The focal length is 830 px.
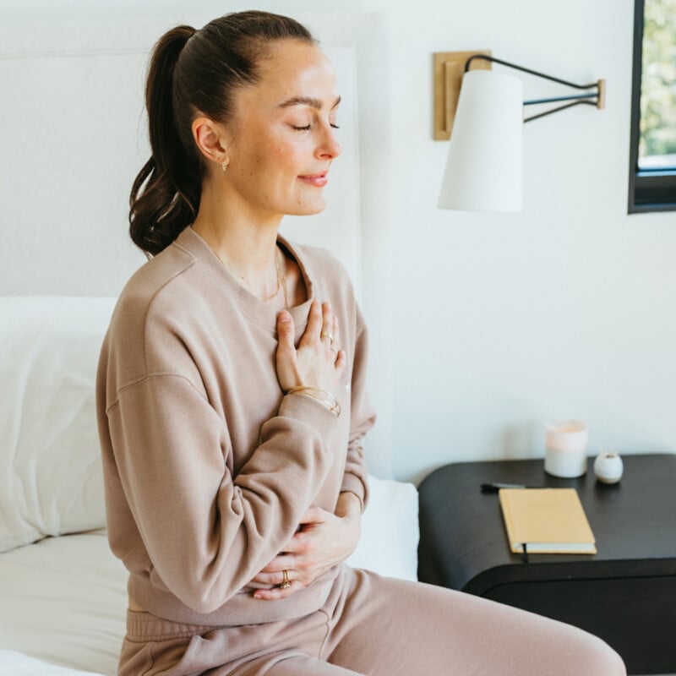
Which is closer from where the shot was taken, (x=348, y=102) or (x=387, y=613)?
(x=387, y=613)

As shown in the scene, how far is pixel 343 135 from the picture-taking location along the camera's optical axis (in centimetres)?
170

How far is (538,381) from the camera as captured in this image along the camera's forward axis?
1.88m

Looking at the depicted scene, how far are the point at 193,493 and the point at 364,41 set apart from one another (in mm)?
1083

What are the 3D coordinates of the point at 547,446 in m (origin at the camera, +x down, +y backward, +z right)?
(0.23, -1.79, 0.45)

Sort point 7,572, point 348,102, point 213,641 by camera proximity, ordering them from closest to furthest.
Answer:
1. point 213,641
2. point 7,572
3. point 348,102

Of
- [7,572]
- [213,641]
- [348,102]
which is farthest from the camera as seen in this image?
[348,102]

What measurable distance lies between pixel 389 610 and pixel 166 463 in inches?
17.6

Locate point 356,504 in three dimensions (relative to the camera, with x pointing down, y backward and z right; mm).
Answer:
(249, -1247, 27)

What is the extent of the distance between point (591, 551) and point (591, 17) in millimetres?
1052

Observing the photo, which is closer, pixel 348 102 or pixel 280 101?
pixel 280 101

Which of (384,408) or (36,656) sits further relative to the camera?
(384,408)

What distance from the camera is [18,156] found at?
5.72 ft

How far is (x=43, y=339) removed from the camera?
1.54m

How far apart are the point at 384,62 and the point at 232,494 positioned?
1.04 m

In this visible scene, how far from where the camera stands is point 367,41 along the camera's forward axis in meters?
1.67

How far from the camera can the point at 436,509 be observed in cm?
174

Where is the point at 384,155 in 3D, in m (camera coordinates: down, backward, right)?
(-0.37, -1.71, 0.09)

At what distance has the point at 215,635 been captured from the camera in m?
1.03

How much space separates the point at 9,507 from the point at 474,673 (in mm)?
856

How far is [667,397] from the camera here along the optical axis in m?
1.89

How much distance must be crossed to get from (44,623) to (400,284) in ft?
3.22

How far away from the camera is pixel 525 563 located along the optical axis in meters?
1.46
